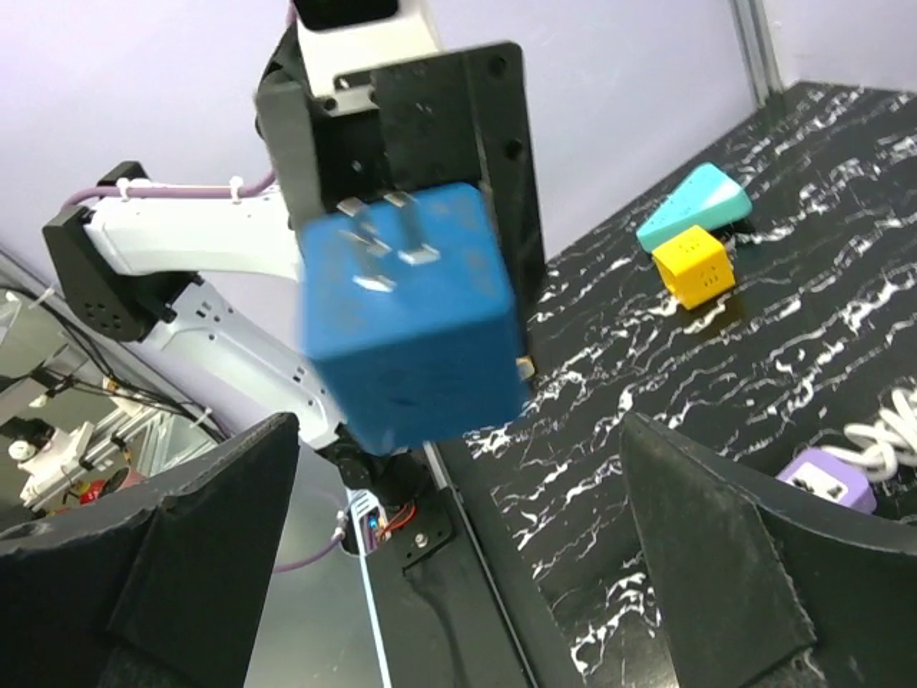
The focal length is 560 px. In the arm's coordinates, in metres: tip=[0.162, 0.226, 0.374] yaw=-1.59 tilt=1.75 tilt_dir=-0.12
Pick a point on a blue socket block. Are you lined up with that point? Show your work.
Blue socket block: pixel (416, 359)
Spot straight below the gripper: below the picture
Offset right in the picture ≈ -0.004 m
Offset up in the picture ≈ 0.014 m
Picture right, in the arm's axes = (cos(yaw), sin(yaw)) = (cos(-1.59), sin(-1.59)) = (-0.019, -1.000)
Picture up, in the arm's axes = (-sin(yaw), cos(yaw)) = (1.000, -0.019)
Move = offset right × picture right + offset up × picture up = -0.004 × (-0.019, -1.000) + 0.014 × (1.000, -0.019) = (0.014, 0.004) m
Target = tip + move = (0.162, 0.226) + (0.014, 0.004) = (0.176, 0.230) m
Distance to move = √(0.014² + 0.004²) = 0.015 m
Lined up (within 0.02 m)? 0.015 < 0.02, so yes
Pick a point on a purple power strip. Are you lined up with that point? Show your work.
Purple power strip: pixel (817, 472)
Spot straight below the gripper: below the picture
Offset right in the picture ≈ 0.122 m
Offset up in the picture ≈ 0.158 m
Picture right, in the arm's axes = (cos(yaw), sin(yaw)) = (cos(-1.59), sin(-1.59)) = (-0.019, -1.000)
Picture up, in the arm's axes = (-sin(yaw), cos(yaw)) = (1.000, -0.019)
Move = offset right × picture right + offset up × picture up = 0.122 × (-0.019, -1.000) + 0.158 × (1.000, -0.019) = (0.156, -0.125) m
Target = tip + move = (0.162, 0.226) + (0.156, -0.125) = (0.318, 0.101) m
Distance to move = √(0.156² + (-0.125)²) = 0.200 m
Lined up (within 0.02 m)? 0.200 ≥ 0.02, so no
